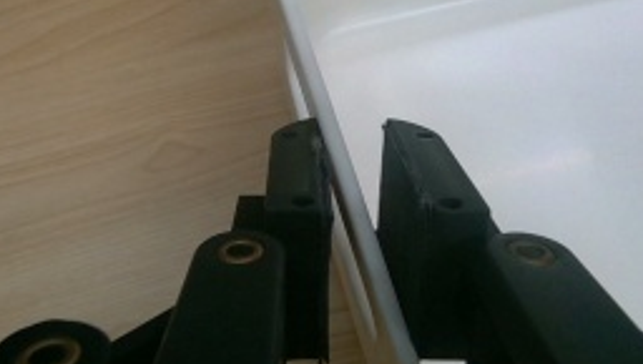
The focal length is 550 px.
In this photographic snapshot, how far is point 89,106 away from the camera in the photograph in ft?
0.663

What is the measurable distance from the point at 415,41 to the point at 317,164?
13.5 cm

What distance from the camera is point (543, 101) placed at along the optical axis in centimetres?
20.1

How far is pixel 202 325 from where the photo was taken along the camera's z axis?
2.39 inches

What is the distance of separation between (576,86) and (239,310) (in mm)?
182

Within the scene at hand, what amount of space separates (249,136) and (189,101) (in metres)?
0.028

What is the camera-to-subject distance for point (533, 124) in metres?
0.198

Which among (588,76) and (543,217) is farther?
(588,76)

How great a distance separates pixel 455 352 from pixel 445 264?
1.5 centimetres

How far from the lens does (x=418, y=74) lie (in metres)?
0.205

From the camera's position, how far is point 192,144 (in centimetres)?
19.5

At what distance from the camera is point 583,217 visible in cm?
18.4

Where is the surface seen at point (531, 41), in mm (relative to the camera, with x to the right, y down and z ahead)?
(81, -55, 211)

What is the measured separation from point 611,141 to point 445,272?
0.478 feet

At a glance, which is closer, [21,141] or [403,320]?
[403,320]

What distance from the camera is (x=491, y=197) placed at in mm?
186

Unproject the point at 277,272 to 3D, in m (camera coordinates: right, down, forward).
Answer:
(-0.006, 0.011, 0.070)

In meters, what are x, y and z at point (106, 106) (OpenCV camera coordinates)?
(-0.081, -0.029, 0.202)

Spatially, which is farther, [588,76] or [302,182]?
[588,76]

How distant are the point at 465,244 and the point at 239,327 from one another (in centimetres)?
3.5

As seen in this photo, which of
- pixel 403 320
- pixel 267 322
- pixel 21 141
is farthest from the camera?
pixel 21 141

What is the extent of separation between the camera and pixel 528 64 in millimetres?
207

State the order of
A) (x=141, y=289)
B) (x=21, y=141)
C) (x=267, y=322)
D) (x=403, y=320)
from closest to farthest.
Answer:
(x=267, y=322), (x=403, y=320), (x=141, y=289), (x=21, y=141)
